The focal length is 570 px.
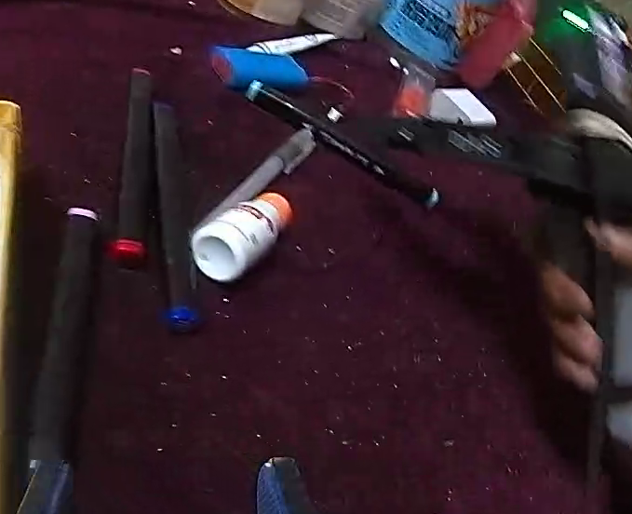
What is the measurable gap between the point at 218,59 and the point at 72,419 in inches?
10.79

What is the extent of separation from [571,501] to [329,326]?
0.605 feet

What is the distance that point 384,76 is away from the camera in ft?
1.70

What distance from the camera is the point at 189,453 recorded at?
0.20m

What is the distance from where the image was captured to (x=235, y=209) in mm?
263

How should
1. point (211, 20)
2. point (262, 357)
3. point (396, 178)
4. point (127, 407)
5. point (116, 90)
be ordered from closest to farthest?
point (127, 407) → point (262, 357) → point (116, 90) → point (396, 178) → point (211, 20)

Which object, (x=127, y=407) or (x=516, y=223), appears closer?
(x=127, y=407)

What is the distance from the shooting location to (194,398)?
0.22 metres

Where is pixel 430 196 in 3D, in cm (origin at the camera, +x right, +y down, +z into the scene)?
(8.0, -4.2, 39.1)

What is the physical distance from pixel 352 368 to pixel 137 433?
111mm

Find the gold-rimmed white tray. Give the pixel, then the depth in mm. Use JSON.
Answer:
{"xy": [7, 199], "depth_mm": 187}

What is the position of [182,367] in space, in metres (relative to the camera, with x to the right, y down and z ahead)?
(-0.053, 0.044, 0.224)

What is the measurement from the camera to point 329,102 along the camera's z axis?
16.89 inches

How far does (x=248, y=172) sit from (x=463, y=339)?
6.13 inches

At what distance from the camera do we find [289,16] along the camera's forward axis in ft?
1.55

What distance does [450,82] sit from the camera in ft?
1.85

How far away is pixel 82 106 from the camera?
11.65 inches

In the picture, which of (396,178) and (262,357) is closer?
(262,357)
